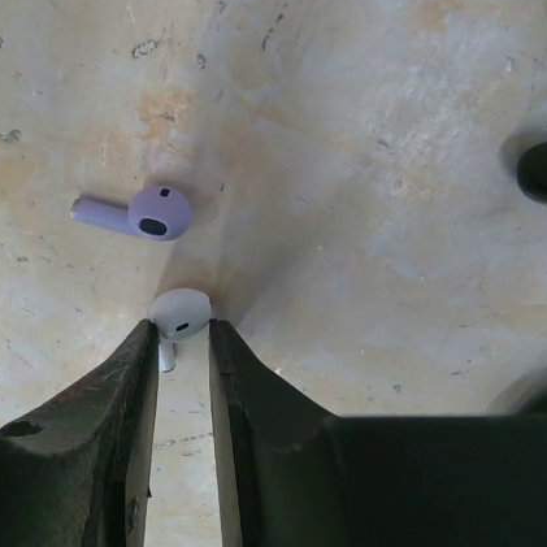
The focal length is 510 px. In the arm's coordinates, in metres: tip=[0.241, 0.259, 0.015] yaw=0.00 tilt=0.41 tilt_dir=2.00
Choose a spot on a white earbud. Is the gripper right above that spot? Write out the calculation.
White earbud: at (179, 311)
Where the gripper would land: (185, 329)
Offset right in the image ≈ -0.002 m
Offset up in the image ≈ 0.007 m
Image right, in the arm's axes = (cos(yaw), sin(yaw)) = (cos(0.00), sin(0.00)) = (1.000, 0.000)
Image up, in the arm's axes = (-sin(yaw), cos(yaw)) = (0.000, 1.000)
Move = offset right * image right + offset up * image up = -0.002 * (1.000, 0.000) + 0.007 * (0.000, 1.000) = (-0.002, 0.007) m
New position = tip + move = (0.241, 0.259) + (-0.002, 0.007) = (0.239, 0.266) m
Length of the move = sqrt((-0.002)^2 + 0.007^2) = 0.007 m
Lined up (within 0.02 m)? 0.007 < 0.02, so yes
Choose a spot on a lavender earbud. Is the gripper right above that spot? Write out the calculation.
Lavender earbud: at (160, 213)
Where the gripper would land: (185, 329)
Offset right in the image ≈ -0.004 m
Offset up in the image ≈ 0.041 m
Image right, in the arm's axes = (cos(yaw), sin(yaw)) = (cos(0.00), sin(0.00)) = (1.000, 0.000)
Image up, in the arm's axes = (-sin(yaw), cos(yaw)) = (0.000, 1.000)
Move = offset right * image right + offset up * image up = -0.004 * (1.000, 0.000) + 0.041 * (0.000, 1.000) = (-0.004, 0.041) m
New position = tip + move = (0.241, 0.259) + (-0.004, 0.041) = (0.237, 0.300) m
Length of the move = sqrt((-0.004)^2 + 0.041^2) = 0.041 m
Lined up (within 0.02 m)? 0.041 >= 0.02, so no
